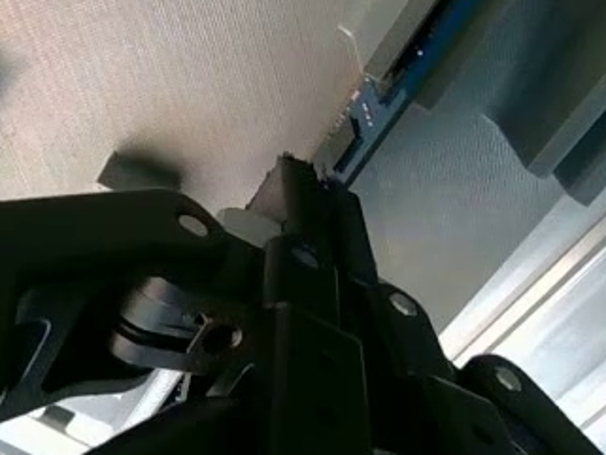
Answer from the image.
Along the camera's viewing axis, point (335,369) is 9.5 centimetres out.
Relative to the camera, point (134,108) sits at a depth of 15.8 centimetres.
The distance from the camera to point (542,270) comes out to 18.5 centimetres.
Comparing point (25,244) and point (433,174), the more distant object is point (433,174).
As the crow flies, point (335,369) to point (303,240) is 3.8 centimetres.
